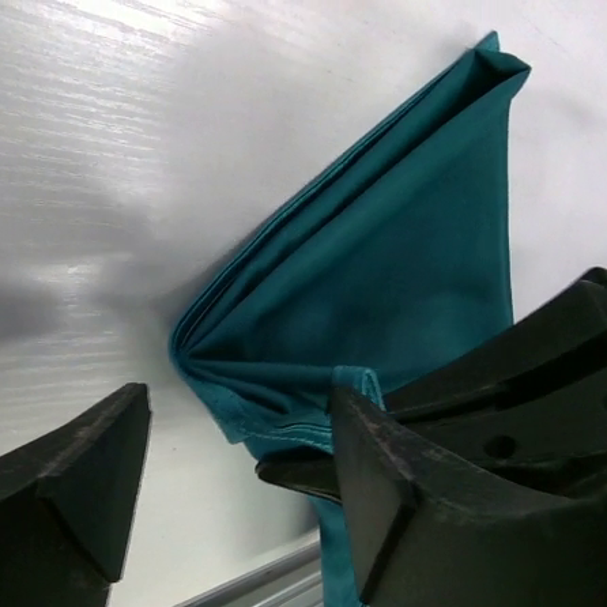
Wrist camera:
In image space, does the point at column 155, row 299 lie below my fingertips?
No.

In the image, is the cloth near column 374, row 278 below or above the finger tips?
The cloth near column 374, row 278 appears above the finger tips in the image.

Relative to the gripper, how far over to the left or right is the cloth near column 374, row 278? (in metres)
Should be 0.060 m right.

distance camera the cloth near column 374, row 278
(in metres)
Approximately 0.247 m.

